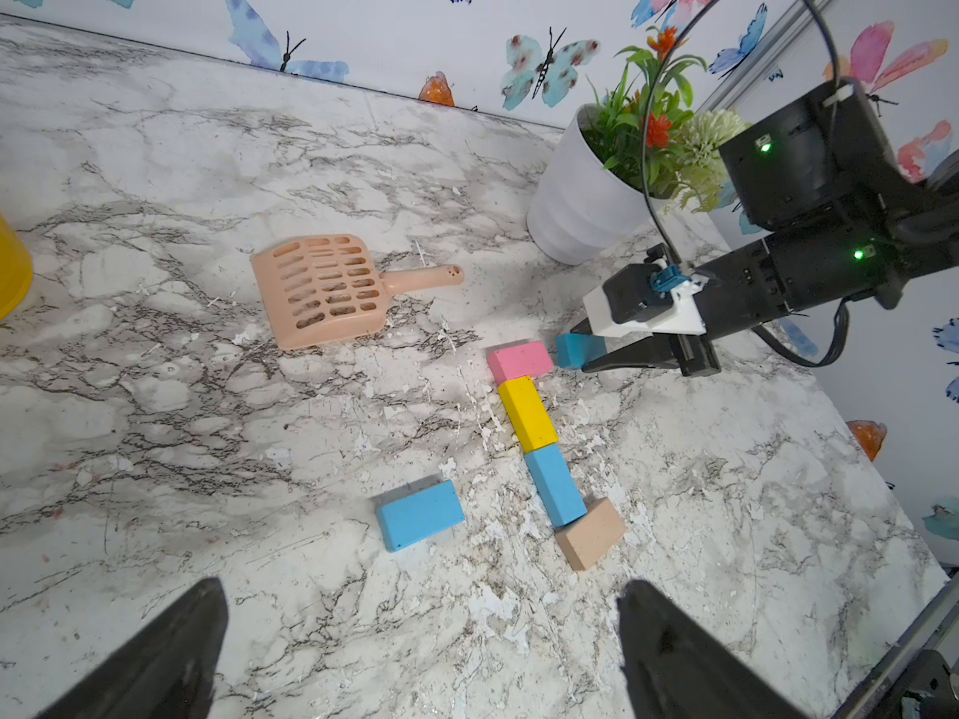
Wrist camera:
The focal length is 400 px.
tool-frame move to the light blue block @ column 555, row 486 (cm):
10.9 to the right, 14.0 down, 18.7 forward
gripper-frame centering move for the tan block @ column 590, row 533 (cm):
13.5 to the right, 16.8 down
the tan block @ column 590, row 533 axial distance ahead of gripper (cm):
16.8
